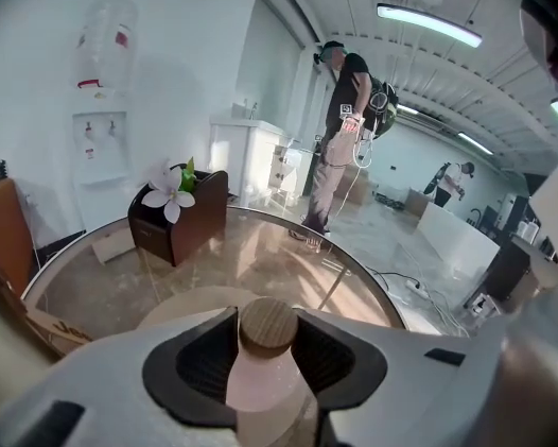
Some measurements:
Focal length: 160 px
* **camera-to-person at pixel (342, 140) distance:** 970mm
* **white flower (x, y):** (169, 198)
